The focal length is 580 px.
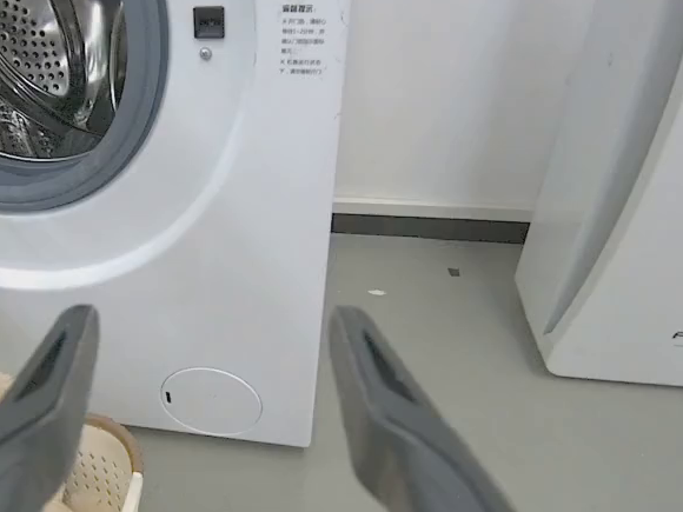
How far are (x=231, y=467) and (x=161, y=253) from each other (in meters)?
0.294

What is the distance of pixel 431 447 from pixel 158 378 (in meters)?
0.565

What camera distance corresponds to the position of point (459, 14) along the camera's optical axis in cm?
89.0

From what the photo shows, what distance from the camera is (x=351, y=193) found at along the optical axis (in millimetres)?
1043

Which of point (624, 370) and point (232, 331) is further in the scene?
point (624, 370)

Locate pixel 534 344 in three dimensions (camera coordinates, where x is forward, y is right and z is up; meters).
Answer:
(0.891, 0.263, -0.126)

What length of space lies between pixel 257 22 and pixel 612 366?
2.092ft

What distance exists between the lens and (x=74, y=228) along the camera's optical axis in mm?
511

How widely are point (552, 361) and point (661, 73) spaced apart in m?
0.359

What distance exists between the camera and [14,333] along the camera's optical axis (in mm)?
564

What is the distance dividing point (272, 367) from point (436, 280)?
0.478m

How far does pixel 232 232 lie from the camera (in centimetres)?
49.3

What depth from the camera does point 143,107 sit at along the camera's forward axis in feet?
1.472

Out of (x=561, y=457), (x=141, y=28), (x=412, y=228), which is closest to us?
(x=141, y=28)

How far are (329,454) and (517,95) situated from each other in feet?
1.987

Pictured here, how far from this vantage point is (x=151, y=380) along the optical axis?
600mm

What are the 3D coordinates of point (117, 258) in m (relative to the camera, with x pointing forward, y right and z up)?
(0.525, -0.214, 0.000)

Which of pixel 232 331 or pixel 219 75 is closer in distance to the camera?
pixel 219 75

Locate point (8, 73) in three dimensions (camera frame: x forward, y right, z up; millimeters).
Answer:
(785, -489, 277)

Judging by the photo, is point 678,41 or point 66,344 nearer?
point 66,344

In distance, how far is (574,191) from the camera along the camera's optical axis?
0.776 m

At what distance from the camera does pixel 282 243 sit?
499 millimetres

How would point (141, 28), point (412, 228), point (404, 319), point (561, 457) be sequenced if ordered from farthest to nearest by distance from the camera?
point (412, 228) → point (404, 319) → point (561, 457) → point (141, 28)
